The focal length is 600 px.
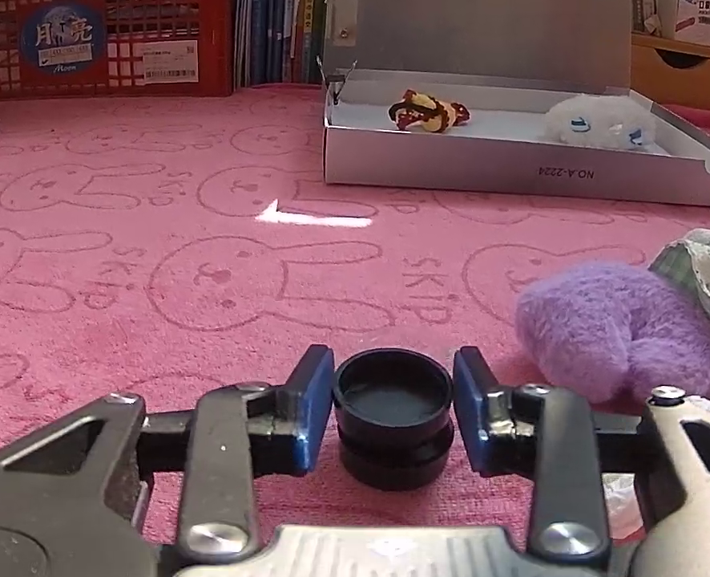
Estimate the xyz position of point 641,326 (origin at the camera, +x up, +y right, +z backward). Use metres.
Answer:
(-0.015, 0.096, -0.187)

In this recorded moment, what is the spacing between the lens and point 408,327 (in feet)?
0.772

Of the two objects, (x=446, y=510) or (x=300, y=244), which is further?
(x=300, y=244)

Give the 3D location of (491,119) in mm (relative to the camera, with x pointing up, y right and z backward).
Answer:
(153, 124, -521)

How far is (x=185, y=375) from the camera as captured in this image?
20.2cm

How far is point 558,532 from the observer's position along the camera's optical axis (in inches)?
2.54

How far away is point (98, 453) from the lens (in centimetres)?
8.0

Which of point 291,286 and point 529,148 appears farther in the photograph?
point 529,148

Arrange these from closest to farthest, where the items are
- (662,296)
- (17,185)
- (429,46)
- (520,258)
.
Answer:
1. (662,296)
2. (520,258)
3. (17,185)
4. (429,46)

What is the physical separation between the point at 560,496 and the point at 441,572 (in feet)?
0.075

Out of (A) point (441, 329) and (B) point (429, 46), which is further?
(B) point (429, 46)

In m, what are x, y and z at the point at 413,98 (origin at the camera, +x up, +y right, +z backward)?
(0.145, 0.044, -0.441)

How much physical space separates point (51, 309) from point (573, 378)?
203 millimetres

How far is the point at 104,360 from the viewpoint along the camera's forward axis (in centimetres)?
20.5

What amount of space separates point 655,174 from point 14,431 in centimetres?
37.4

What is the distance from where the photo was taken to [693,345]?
174 millimetres

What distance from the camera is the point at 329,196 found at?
0.345m

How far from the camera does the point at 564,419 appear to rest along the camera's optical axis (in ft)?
0.313

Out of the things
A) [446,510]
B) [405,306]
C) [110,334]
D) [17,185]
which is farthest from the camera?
[17,185]

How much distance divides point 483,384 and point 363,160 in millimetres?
248

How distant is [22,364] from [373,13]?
47.4 cm

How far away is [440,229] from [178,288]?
13.9 cm

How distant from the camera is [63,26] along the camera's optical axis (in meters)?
0.533
